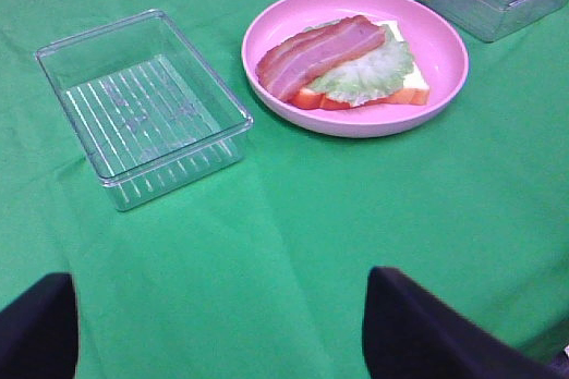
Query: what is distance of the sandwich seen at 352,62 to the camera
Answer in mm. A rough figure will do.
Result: About 508 mm
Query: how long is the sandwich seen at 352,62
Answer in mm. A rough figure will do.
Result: About 148 mm
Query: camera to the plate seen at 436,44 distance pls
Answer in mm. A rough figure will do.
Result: About 537 mm
